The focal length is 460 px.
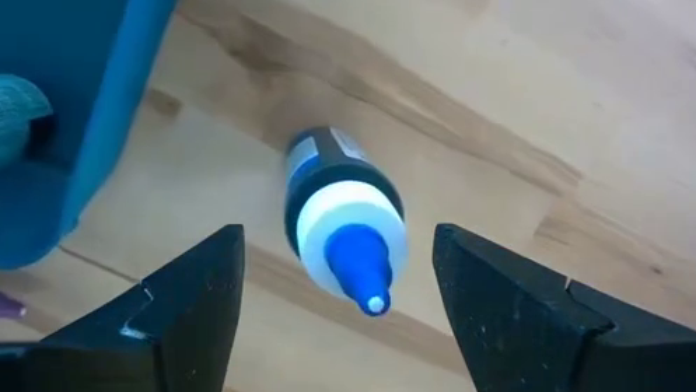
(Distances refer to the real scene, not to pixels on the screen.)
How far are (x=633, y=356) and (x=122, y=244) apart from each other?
0.200 metres

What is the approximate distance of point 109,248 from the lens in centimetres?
20.2

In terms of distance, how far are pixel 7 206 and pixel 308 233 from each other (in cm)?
11.7

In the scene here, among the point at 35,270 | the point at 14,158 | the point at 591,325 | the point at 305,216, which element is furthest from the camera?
the point at 35,270

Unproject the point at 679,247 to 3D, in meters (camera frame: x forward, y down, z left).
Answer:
(0.242, 0.025, -0.163)

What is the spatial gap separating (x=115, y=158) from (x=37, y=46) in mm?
55

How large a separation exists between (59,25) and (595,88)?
0.232 m

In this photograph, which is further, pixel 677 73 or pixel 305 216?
pixel 677 73

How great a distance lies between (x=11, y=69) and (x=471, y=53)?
19.4 centimetres

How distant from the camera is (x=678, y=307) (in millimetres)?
252

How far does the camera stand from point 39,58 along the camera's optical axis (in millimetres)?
174

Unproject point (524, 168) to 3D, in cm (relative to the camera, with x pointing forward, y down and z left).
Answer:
(21.9, -1.3, -8.1)

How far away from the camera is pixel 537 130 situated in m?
0.214

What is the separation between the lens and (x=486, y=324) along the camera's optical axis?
3.39 inches

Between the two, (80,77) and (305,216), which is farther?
(80,77)

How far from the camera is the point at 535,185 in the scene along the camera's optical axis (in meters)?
0.222

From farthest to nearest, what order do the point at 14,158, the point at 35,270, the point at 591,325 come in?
1. the point at 35,270
2. the point at 14,158
3. the point at 591,325

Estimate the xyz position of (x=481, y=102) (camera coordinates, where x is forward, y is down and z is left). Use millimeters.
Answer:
(207, -41, -58)

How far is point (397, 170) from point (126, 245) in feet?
0.421

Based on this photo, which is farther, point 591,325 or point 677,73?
point 677,73

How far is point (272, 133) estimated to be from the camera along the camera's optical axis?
19.7cm

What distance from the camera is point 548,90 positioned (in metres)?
0.209

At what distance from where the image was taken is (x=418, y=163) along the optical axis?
0.211 metres
